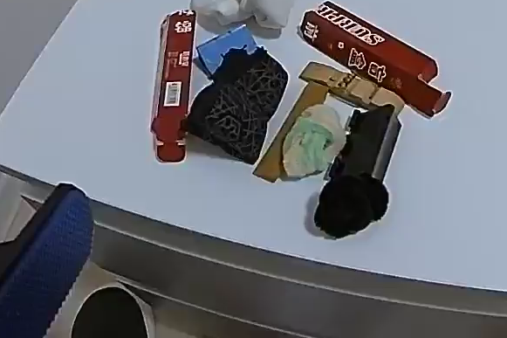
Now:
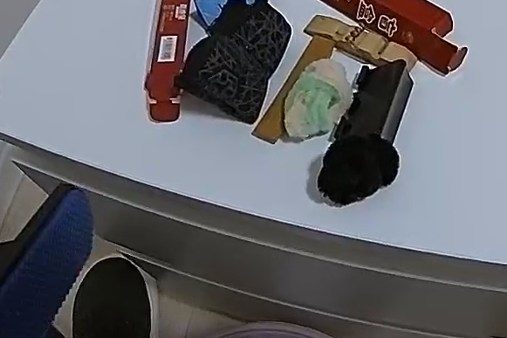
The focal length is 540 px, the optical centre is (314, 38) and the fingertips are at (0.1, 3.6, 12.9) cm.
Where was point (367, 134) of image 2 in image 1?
[359, 173]
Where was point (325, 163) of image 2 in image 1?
[321, 200]
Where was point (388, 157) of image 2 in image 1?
[379, 194]
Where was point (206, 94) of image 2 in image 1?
[211, 137]
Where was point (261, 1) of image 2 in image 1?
[260, 51]
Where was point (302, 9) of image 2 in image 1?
[297, 55]
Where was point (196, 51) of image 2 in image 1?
[201, 97]
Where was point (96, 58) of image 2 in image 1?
[103, 101]
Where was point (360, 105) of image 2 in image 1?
[353, 146]
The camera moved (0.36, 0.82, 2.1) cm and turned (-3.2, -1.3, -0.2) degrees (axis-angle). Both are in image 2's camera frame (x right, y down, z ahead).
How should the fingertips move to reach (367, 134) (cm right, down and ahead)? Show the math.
In image 1: (359, 173)
Lens distortion: small
Corrected for the turn = (359, 173) rotated by (3.2, 1.3, 0.2) degrees = (370, 142)
Shift in y = 142 - 134 = 8 px, too small to triangulate
Depth ~ 22.1 cm
Right of the camera = (x - centre x) * depth / focal length = (367 - 314) * 22.1 / 540 = 2.2 cm
Down from the camera = (y - centre y) * depth / focal length = (134 - 38) * 22.1 / 540 = 3.9 cm
From the fingertips = (right, down, depth) - fingertips = (2.2, 3.9, 22.1) - (0.1, 3.6, 12.9) = (2.1, 0.3, 9.2) cm
Between the fingers? no
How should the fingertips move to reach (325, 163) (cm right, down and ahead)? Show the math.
In image 1: (321, 200)
Lens distortion: small
Corrected for the turn = (321, 200) rotated by (3.2, 1.3, 0.2) degrees = (333, 168)
Shift in x = 333 - 325 = 8 px, too small to triangulate
Depth ~ 21.2 cm
Right of the camera = (x - centre x) * depth / focal length = (325 - 314) * 21.2 / 540 = 0.4 cm
Down from the camera = (y - centre y) * depth / focal length = (163 - 38) * 21.2 / 540 = 4.9 cm
From the fingertips = (right, down, depth) - fingertips = (0.4, 4.9, 21.2) - (0.1, 3.6, 12.9) = (0.3, 1.3, 8.3) cm
Between the fingers? no
